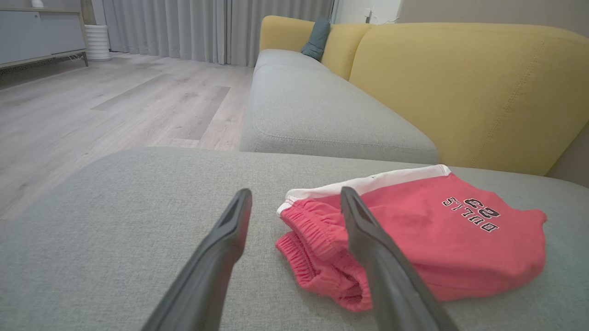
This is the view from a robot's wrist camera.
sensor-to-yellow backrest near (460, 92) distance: 0.631 meters
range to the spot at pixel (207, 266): 0.065 meters
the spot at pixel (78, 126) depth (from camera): 1.126 meters
